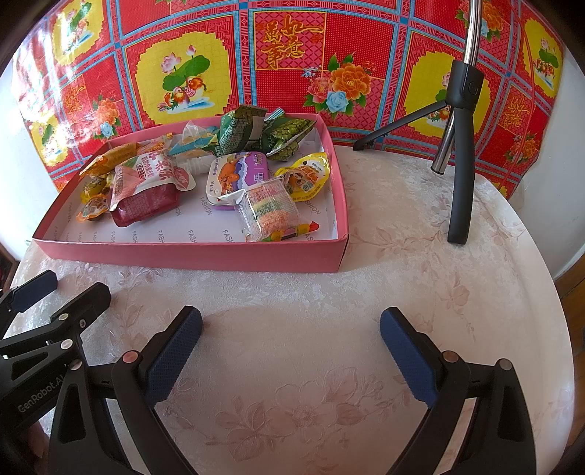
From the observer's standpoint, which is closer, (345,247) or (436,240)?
(345,247)

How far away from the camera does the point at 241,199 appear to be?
0.13m

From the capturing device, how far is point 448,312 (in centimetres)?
11.2

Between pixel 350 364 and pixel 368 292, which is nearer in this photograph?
pixel 350 364

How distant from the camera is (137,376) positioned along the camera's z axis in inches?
2.08

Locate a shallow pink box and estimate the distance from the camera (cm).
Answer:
(189, 254), 11.1 cm

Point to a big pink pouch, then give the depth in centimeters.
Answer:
(146, 194), 13.8 centimeters

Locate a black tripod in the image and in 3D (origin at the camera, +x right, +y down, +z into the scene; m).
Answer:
(459,157), at (0.131, -0.065, 0.134)

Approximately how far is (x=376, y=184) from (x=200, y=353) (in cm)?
18.8

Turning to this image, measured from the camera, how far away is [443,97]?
170mm

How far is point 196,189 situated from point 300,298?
0.417 ft

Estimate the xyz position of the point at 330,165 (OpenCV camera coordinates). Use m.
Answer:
(0.028, -0.054, 0.161)

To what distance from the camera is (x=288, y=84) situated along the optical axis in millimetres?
187

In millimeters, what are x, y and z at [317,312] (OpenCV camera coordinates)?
(13, 40, 116)

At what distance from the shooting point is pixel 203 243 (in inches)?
4.10

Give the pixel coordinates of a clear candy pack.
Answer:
(270,214)

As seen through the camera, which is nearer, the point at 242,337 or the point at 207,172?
the point at 242,337

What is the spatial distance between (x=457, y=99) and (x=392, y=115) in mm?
86

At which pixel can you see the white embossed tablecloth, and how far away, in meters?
[310,366], 0.097 meters

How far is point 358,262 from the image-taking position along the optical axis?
0.448 ft

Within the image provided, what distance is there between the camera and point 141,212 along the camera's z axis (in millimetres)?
145

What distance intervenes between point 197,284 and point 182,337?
4.4 cm

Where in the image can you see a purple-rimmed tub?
(237, 175)
